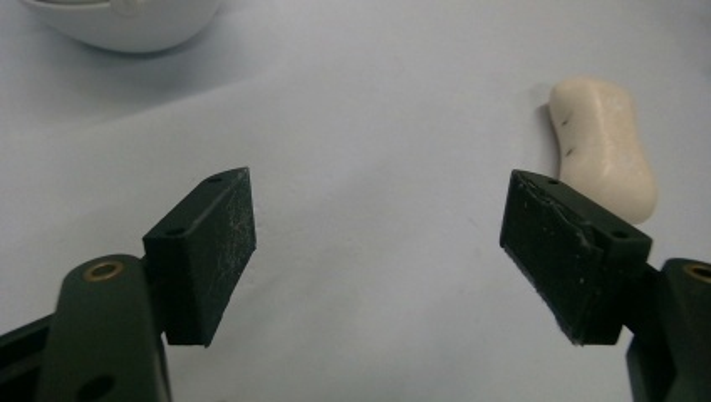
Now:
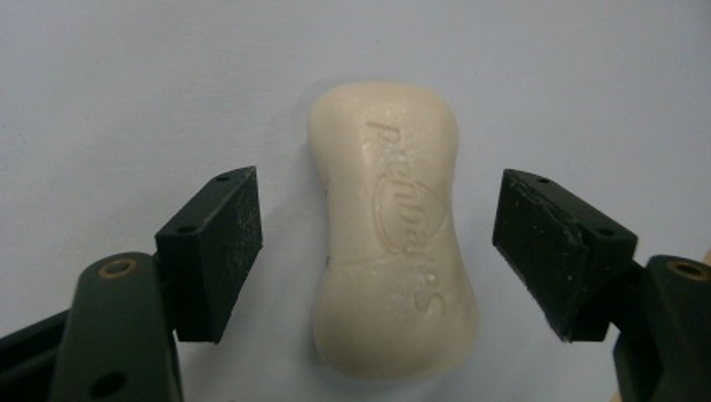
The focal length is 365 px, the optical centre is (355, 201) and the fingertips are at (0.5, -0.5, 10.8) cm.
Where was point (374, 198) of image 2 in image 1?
[604, 120]
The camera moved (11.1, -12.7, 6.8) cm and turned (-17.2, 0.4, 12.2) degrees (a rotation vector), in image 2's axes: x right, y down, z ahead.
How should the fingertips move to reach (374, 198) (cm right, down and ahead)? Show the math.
In image 1: (604, 120)
Lens distortion: small
Without the rotation = (604, 120) rotated by (17.2, -0.4, -12.2) degrees = (598, -68)
Disparity in y = -68 - 198 = -266 px
Pixels from centre = -68 - 201 = -269 px
Depth = (focal length * move down - pixels from centre * move ahead) / disparity = (365 * (-12.7) - (-269) * 6.8) / (-266) = (-4635.5 - (-1829.2)) / (-266) = -2806.3 / (-266) = 10.6 cm
Right of the camera = (x - centre x) * depth / focal length = (374 - 355) * 10.6 / 365 = 0.6 cm
Down from the camera = (y - centre y) * depth / focal length = (198 - 201) * 10.6 / 365 = -0.1 cm
Offset = (right, down, depth) - fingertips = (0.6, -0.1, 10.6) - (0.5, -0.5, 10.8) = (0.1, 0.4, -0.2) cm
Between the fingers? yes
